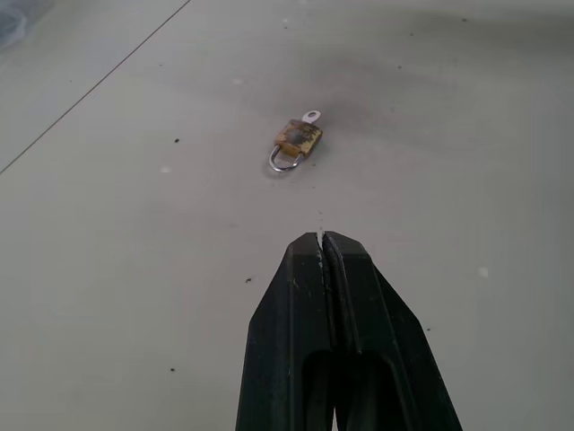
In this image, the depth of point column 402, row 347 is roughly 6 centimeters.
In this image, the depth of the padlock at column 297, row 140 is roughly 22 centimeters.
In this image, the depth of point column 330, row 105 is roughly 25 centimeters.
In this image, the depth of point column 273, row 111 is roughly 24 centimeters.
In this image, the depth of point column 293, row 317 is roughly 6 centimeters.
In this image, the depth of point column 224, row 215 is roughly 20 centimeters.
